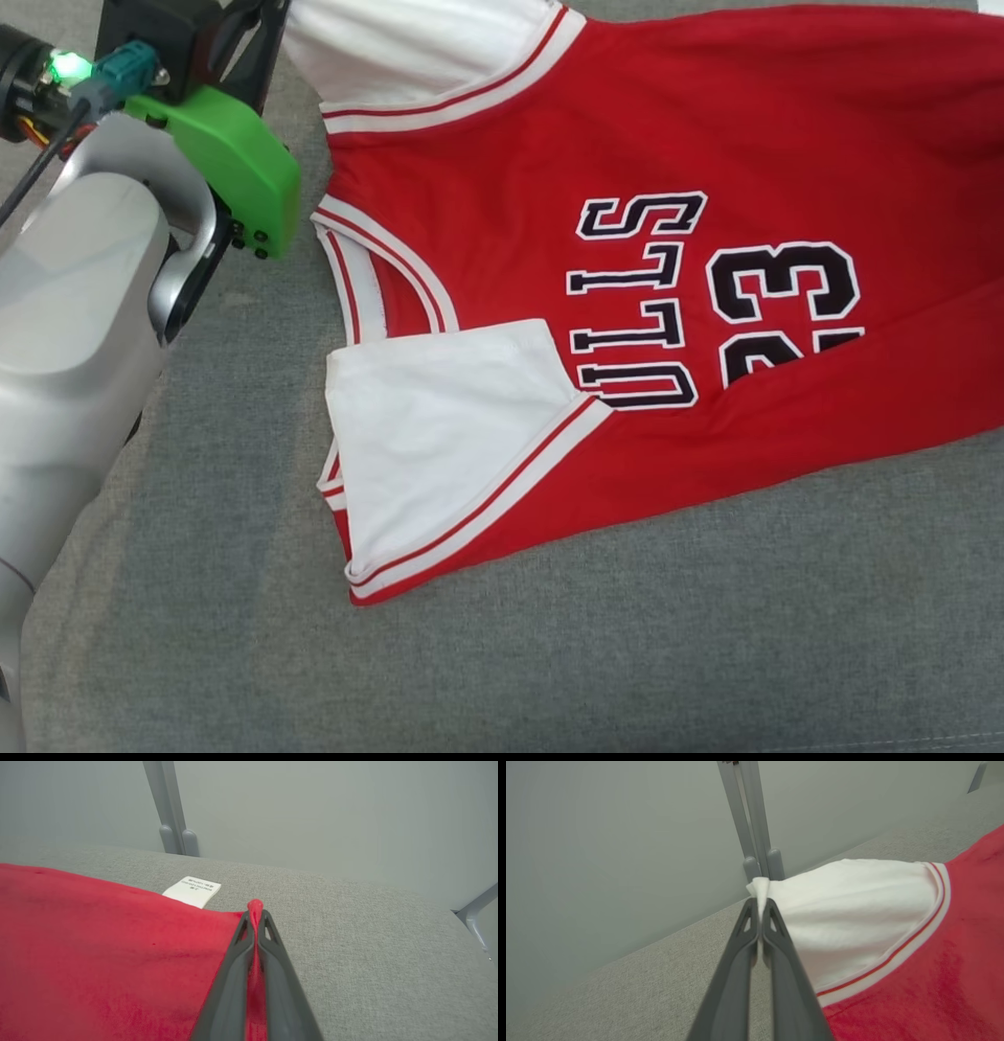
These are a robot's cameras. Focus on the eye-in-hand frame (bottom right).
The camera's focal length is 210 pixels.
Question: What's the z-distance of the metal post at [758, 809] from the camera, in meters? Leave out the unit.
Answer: 0.489

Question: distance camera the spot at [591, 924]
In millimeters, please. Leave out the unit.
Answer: 508

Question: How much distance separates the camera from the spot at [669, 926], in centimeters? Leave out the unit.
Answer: 60.6

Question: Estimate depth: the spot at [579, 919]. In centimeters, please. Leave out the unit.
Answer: 48.9

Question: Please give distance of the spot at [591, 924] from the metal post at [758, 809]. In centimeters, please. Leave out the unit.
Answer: 48.9

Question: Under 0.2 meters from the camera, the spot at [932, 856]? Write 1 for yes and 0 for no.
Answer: 0

